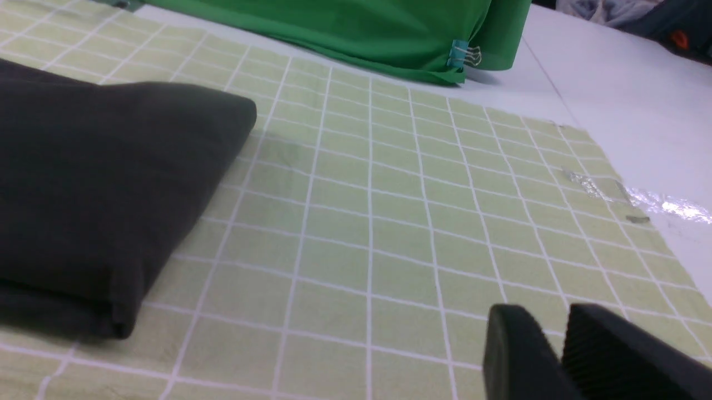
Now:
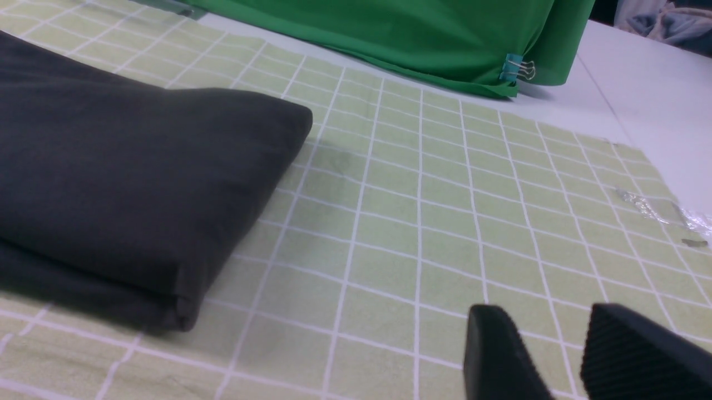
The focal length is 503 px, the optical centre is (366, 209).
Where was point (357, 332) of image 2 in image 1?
[308, 327]
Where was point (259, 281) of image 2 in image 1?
[203, 281]
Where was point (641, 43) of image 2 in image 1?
[583, 27]
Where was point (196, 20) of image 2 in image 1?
[132, 12]
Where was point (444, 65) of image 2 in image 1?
[392, 53]
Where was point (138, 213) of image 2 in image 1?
[66, 217]
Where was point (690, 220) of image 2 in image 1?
[633, 197]
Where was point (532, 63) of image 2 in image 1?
[477, 49]
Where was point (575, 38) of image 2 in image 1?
[519, 23]
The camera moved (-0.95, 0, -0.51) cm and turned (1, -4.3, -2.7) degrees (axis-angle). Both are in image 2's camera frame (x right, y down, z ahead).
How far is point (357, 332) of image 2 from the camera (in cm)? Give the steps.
Same point in image 1: (308, 327)
Lens distortion: small
Corrected for the turn = (308, 327) rotated by (-1, 4.3, 2.7) degrees = (340, 334)
Disparity in x = 340 − 357 = -17 px
Pixels from centre = 340 − 366 = -26 px
Depth = (focal length × move right − pixels from centre × move ahead) ÷ disparity = (503 × (-0.95) − (-26) × (-0.51)) ÷ (-17) = (-477.85 − 13.26) ÷ (-17) = -491.11 ÷ (-17) = 28.9 cm
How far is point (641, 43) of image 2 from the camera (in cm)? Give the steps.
Same point in image 1: (583, 27)
Lens distortion: small
Corrected for the turn = (583, 27) rotated by (-1, 4.3, 2.7) degrees = (636, 42)
Disparity in x = 636 − 641 = -5 px, too small to triangulate
Depth by eye ≈ 120.9 cm
